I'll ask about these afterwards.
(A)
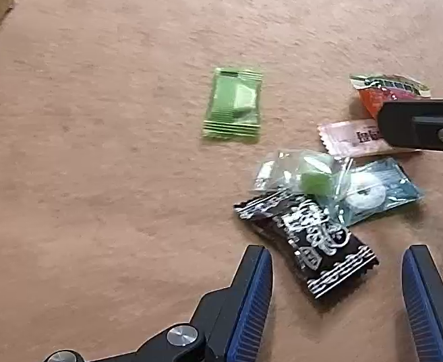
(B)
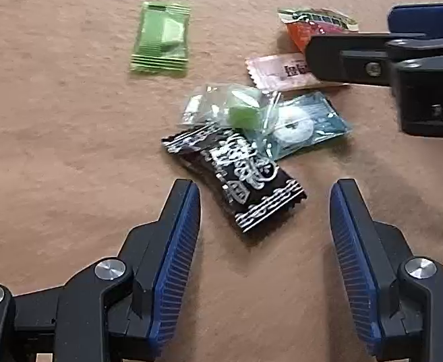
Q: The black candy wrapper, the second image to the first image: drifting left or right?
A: Right.
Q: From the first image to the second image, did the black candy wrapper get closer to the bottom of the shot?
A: No.
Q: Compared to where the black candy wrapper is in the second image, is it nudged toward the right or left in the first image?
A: Right.
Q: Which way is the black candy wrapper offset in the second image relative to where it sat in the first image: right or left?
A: Left.
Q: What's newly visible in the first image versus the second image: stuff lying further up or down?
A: Up.
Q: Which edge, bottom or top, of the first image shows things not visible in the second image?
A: Top.
